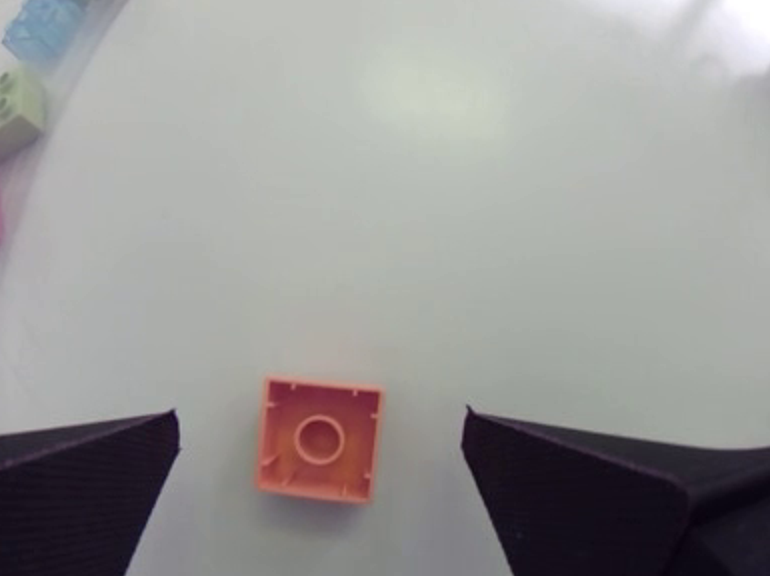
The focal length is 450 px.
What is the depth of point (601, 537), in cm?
5.2
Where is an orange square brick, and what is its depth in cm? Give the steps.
Pixel: (319, 437)
Edges: (261, 435), (375, 446)
Span in the image = √((375 − 261)² + (446 − 435)²) = 115 px
True span ≈ 3.1 cm
Depth = focal length × true span / span in the image = 450 × 3.1 / 115 = 12.1 cm
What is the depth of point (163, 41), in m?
0.166
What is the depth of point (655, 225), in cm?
13.3
